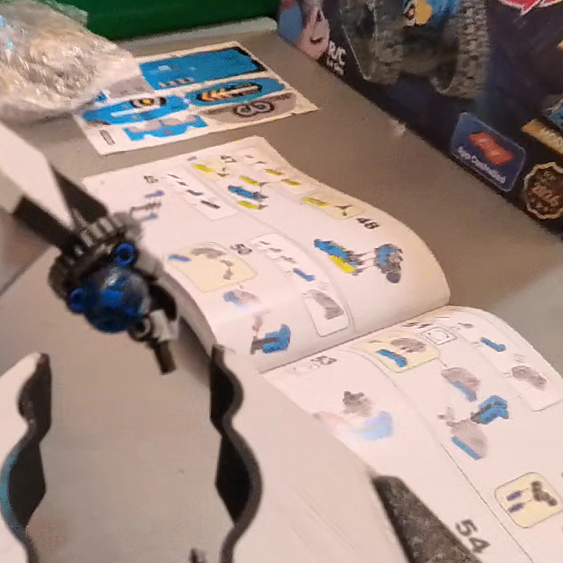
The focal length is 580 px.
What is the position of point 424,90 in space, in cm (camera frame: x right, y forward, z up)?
(8.2, 45.0, 11.3)

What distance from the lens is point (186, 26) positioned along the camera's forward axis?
569mm

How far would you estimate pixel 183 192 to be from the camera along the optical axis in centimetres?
36.2

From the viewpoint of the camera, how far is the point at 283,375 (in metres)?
0.263

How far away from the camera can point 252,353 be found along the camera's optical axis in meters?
0.263

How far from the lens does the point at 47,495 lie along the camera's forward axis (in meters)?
0.201

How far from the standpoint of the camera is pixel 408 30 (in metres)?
0.450

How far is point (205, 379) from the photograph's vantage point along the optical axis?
0.862 ft

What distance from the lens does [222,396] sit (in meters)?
0.124

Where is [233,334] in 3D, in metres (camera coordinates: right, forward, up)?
(-0.023, 0.262, -0.025)

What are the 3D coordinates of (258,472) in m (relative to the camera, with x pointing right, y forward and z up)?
(-0.004, 0.092, -0.031)

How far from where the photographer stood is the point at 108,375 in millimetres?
254
